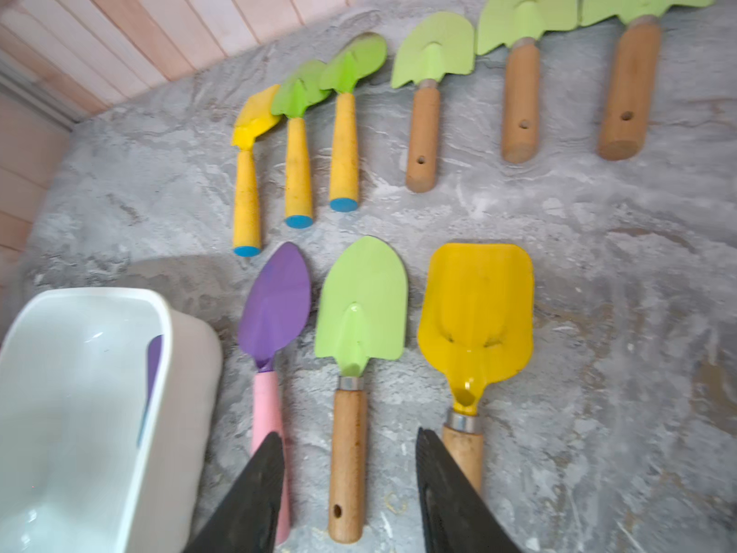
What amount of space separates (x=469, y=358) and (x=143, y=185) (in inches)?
18.71

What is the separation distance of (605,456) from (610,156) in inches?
6.63

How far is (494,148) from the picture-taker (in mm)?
244

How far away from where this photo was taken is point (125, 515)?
179 millimetres

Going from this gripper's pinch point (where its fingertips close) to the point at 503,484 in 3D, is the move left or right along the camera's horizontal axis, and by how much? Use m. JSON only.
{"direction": "right", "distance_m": 0.081}

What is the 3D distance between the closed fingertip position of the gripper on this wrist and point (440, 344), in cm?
10.8

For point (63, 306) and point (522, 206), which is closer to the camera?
point (522, 206)

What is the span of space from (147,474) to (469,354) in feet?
0.692

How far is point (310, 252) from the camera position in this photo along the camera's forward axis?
0.917ft

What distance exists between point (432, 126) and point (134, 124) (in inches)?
20.23

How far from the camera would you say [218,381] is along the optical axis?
10.54 inches

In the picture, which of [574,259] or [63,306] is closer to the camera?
[574,259]

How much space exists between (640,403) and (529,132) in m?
0.165

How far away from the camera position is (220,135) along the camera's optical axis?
15.11 inches

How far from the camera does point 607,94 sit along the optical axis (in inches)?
8.22

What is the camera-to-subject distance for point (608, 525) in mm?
162

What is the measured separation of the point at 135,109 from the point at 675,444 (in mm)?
730

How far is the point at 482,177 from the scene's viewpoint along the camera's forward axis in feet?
0.791

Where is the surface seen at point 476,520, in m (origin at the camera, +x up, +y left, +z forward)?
(-0.045, -0.021, 0.063)

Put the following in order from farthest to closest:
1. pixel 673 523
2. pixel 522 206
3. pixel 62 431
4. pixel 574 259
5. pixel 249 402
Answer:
pixel 62 431
pixel 249 402
pixel 522 206
pixel 574 259
pixel 673 523

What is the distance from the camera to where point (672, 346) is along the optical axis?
0.569 ft

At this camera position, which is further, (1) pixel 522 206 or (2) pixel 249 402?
(2) pixel 249 402

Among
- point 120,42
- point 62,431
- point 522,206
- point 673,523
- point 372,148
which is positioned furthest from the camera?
point 120,42

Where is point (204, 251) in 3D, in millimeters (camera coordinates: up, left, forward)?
(26, 181, 331)

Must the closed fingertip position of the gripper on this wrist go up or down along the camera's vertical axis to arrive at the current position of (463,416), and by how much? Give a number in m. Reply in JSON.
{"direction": "down", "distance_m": 0.022}

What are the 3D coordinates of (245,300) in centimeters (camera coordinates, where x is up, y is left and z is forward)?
(-2.1, 11.8, 29.0)

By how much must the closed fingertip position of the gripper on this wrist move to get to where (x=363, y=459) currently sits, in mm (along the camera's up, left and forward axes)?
(-60, 0, 104)
